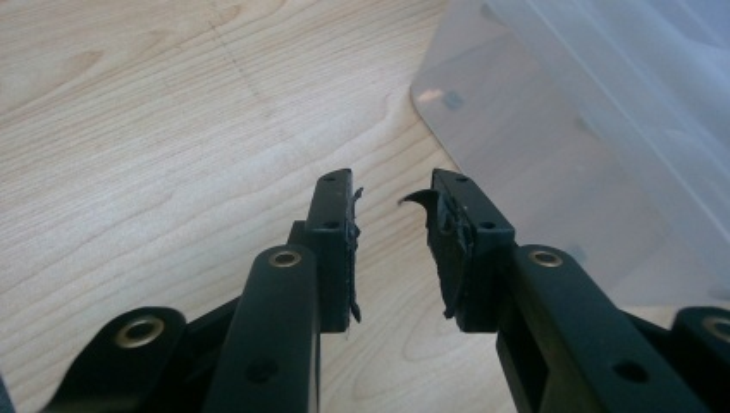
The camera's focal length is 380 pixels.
Operator: How far is it from the box at pixel [601, 110] over to the spot at [412, 186]?
Robot: 10.5 centimeters
Operator: Can you tell me which is farther away, the box at pixel [601, 110] or the spot at [412, 186]?
Robot: the spot at [412, 186]
Operator: Give the depth of the spot at [55, 284] relative to the camera.
Robot: 16.6 centimeters
Operator: Does the camera see the spot at [326, 377] at a greater distance than the spot at [396, 128]? Reply YES or NO.
Robot: NO
Operator: Distance of the spot at [393, 238] from the lens?
Robot: 20.2 centimeters
Operator: Give me the range from the camera to the spot at [112, 80].
Robot: 20.1 centimeters
